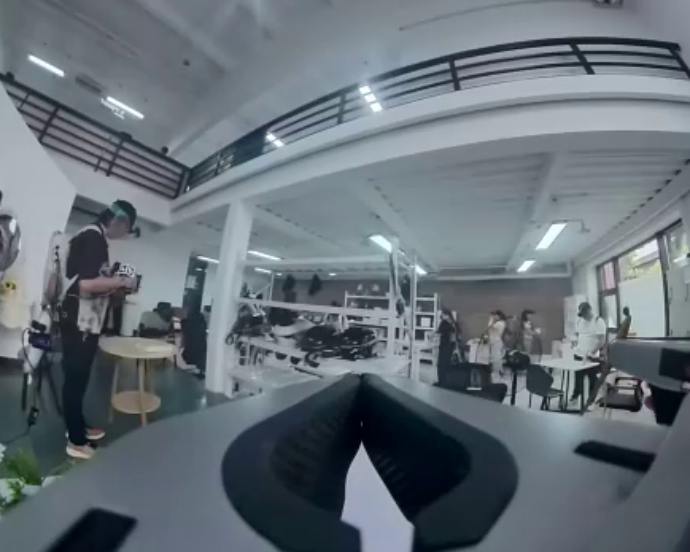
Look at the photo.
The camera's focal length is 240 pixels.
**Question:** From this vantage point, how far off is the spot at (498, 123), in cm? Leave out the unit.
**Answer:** 145.2

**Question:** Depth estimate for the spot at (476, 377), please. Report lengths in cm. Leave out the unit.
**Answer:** 140.6

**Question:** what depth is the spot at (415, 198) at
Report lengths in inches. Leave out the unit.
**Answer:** 123.4

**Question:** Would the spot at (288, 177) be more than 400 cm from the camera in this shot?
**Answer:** No

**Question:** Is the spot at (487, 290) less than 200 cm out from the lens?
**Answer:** No

